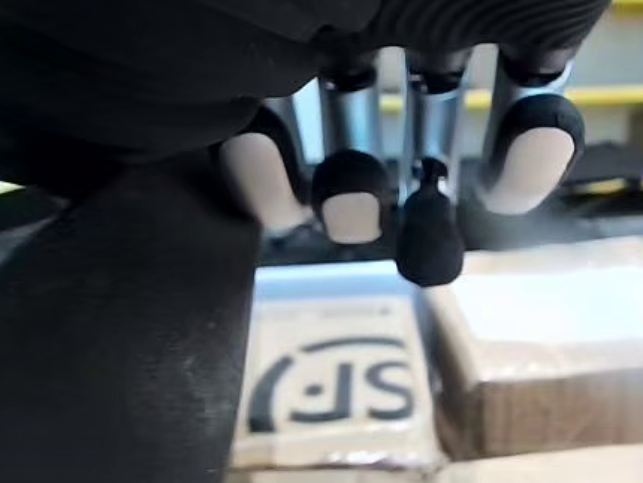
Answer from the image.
Question: How far is the large glossy black plastic housing at (74, 361) away from pixel (504, 27)? A rough figure will do.
Answer: 86 millimetres

Question: Depth estimate for pixel (77, 231), please. A rough figure will do.
Answer: 70 millimetres

Question: Estimate how far from the lens pixel (504, 27) is. A rough figure will do.
Answer: 78 millimetres

